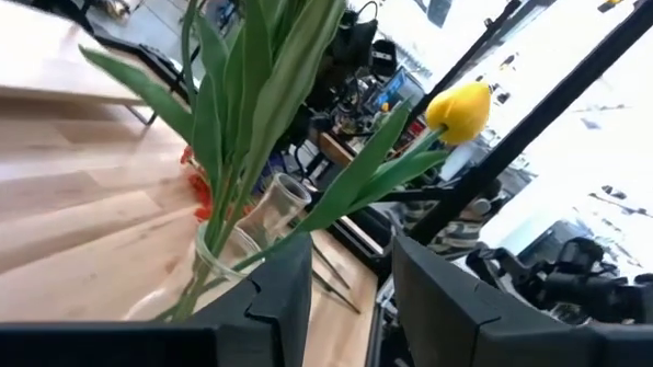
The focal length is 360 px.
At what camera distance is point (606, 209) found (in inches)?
161.34

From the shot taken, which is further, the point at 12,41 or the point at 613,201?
the point at 613,201

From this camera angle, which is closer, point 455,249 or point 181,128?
point 181,128

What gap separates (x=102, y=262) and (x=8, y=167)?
12.9 centimetres

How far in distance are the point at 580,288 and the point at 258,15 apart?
72.3cm

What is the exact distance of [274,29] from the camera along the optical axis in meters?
0.17

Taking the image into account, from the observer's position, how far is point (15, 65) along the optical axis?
1.237ft

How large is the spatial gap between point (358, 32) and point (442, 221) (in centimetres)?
38.5

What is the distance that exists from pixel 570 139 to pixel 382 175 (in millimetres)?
4951

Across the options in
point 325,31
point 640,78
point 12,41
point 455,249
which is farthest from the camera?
point 640,78

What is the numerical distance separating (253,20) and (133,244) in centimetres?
28.7

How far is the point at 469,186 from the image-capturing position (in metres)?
0.67

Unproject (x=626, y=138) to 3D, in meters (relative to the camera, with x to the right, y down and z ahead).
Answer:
(3.240, -0.485, 3.821)

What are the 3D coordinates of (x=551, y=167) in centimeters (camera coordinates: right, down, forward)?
(273.3, -19.8, 429.2)

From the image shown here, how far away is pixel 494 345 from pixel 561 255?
2.458 ft

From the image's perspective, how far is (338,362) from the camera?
1.424ft

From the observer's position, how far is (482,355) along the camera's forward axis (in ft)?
0.21

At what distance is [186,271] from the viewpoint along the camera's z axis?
20.1 centimetres

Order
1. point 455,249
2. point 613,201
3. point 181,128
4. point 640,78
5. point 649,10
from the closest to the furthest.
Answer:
1. point 181,128
2. point 649,10
3. point 455,249
4. point 640,78
5. point 613,201

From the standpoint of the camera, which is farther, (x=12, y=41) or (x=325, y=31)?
(x=12, y=41)

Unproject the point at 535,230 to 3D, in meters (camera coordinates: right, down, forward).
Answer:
(2.537, 0.574, 4.283)

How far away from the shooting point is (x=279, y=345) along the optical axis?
6.8 cm

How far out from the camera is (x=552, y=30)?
340.1 cm
